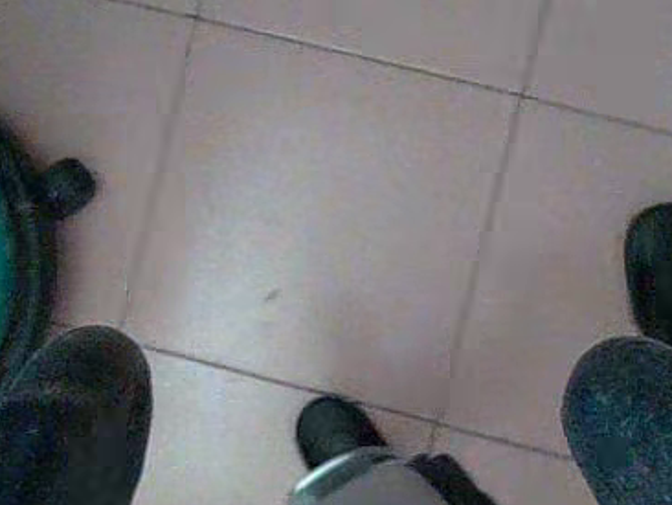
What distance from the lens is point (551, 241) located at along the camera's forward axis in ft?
2.115

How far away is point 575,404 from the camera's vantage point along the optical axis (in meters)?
0.098

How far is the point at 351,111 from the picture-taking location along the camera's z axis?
2.121ft

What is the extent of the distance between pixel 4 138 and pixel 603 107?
1.647ft

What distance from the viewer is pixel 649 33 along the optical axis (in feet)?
2.113

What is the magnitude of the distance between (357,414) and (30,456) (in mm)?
591

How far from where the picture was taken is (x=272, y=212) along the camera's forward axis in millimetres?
651

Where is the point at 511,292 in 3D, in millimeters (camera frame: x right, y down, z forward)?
(151, 35, 645)

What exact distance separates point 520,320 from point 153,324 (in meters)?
0.320

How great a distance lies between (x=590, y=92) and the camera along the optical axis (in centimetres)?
64.4

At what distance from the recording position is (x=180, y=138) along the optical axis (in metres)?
0.648

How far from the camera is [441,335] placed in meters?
0.645

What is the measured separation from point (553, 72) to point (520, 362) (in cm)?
24.7

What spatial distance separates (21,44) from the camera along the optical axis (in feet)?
2.121

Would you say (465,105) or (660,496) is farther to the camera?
(465,105)

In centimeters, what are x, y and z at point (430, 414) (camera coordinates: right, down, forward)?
(8.3, 14.1, 64.2)

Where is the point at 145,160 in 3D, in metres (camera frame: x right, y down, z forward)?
(-0.165, -0.080, 0.648)

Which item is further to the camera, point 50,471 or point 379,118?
point 379,118

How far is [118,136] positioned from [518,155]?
34.5 cm

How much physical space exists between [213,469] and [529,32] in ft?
1.514
